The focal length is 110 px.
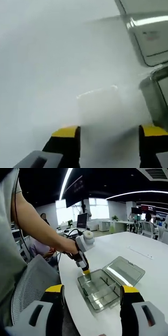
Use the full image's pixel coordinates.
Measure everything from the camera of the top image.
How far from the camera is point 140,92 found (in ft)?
0.431

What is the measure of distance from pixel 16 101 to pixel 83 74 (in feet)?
0.369

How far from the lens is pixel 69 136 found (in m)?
0.088

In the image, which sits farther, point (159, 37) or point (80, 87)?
point (80, 87)

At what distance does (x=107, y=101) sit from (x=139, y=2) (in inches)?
5.19

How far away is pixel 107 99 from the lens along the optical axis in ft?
0.445

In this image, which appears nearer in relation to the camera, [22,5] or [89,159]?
[89,159]

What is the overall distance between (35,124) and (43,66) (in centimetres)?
8.3

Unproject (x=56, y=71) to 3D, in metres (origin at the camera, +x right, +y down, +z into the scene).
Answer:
(-0.038, -0.017, 0.152)

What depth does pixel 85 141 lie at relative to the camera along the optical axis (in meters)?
0.129

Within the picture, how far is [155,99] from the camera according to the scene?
0.125m

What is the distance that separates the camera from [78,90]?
0.143 m

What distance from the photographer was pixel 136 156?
115 mm

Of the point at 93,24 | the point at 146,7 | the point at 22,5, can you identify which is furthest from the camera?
the point at 22,5

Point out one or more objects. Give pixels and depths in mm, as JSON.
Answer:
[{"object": "white table", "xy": [28, 60], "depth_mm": 163}]

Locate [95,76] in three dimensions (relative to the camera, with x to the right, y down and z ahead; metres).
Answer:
(0.014, -0.009, 0.143)

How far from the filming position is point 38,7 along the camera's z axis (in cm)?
19.0

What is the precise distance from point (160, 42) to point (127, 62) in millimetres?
53
